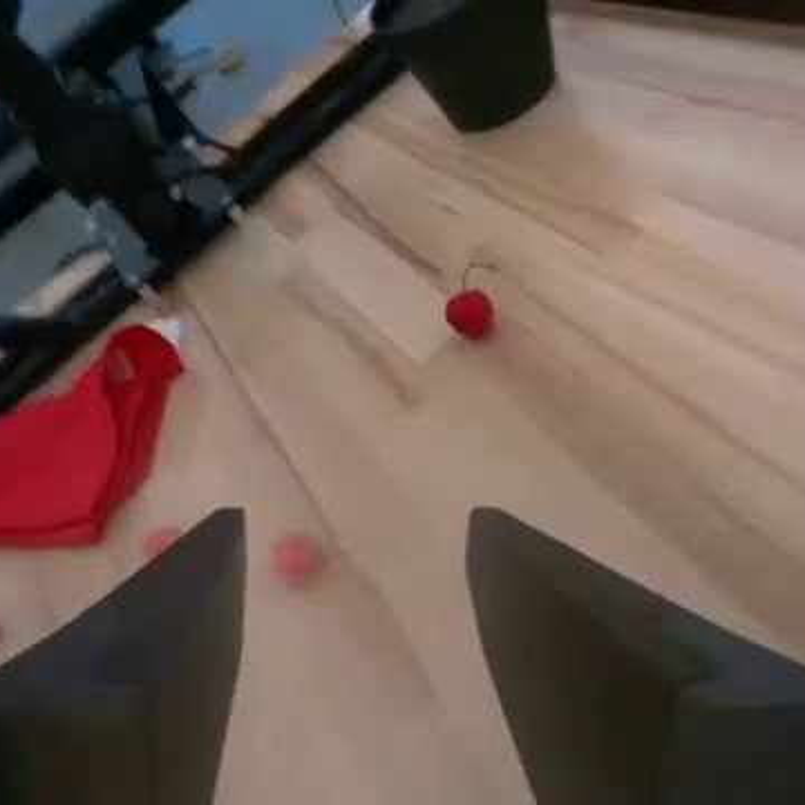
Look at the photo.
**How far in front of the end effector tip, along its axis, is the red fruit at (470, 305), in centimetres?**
around 30.2 cm

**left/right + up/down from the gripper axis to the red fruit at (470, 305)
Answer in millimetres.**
right by 84 mm, then down by 32 mm

